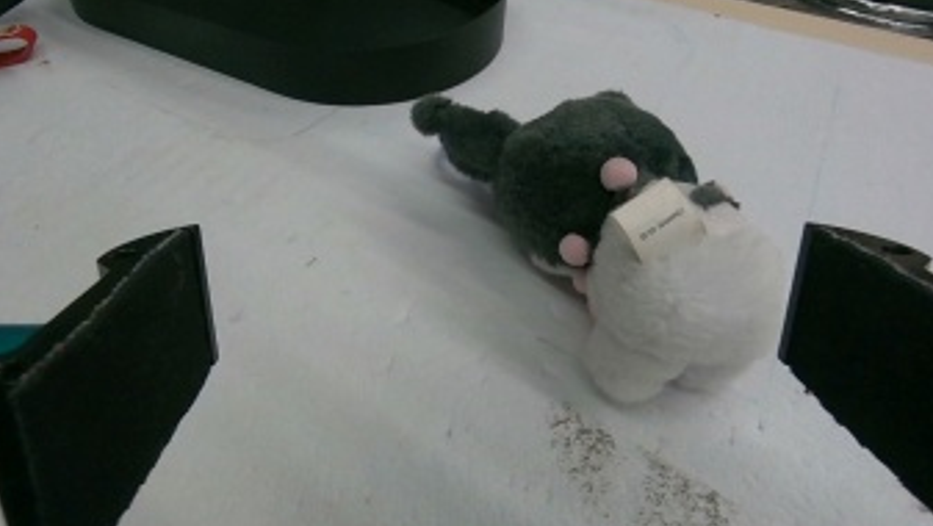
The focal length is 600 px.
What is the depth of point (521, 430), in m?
0.168
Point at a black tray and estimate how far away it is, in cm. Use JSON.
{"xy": [336, 9], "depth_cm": 36.3}
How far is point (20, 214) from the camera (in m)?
0.236
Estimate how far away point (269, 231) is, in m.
0.227
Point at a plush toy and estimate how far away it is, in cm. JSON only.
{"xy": [674, 267], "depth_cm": 14.3}
